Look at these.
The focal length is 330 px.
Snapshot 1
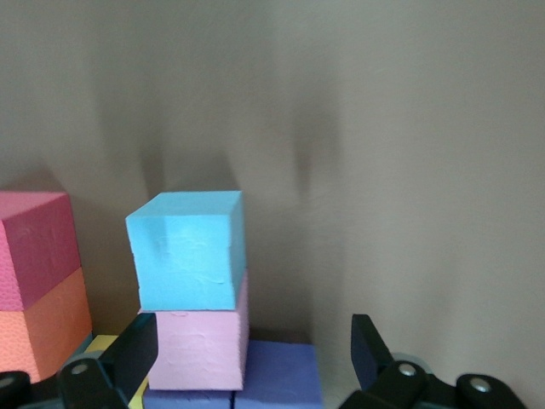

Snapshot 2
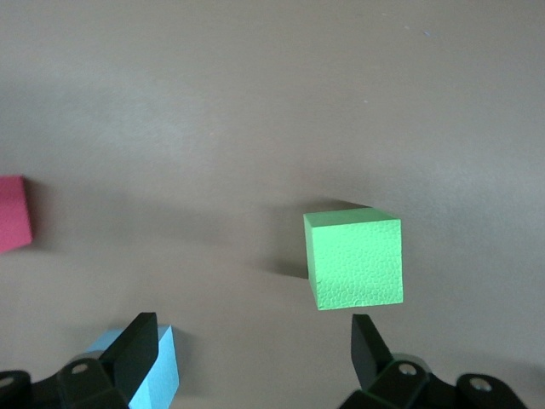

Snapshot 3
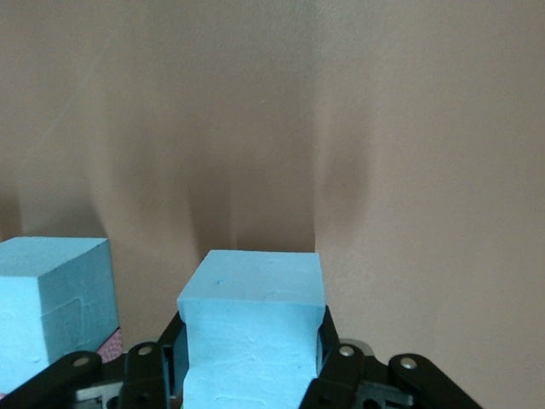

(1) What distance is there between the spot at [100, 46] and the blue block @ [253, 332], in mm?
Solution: 168
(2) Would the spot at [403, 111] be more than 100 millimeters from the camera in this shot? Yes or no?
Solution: Yes.
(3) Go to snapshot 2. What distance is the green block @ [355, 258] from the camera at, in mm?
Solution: 225
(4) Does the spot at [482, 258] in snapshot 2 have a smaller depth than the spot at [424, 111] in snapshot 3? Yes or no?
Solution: No.
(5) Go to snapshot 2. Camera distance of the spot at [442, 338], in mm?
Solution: 299
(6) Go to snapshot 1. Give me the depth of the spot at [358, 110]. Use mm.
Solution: 221
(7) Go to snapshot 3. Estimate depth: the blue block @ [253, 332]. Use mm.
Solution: 135
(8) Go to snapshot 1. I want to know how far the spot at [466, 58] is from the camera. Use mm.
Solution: 210
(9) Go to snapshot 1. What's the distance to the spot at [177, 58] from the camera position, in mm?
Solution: 214
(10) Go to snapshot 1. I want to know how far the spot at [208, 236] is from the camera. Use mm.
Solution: 186
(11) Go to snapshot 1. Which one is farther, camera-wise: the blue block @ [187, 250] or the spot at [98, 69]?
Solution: spot at [98, 69]
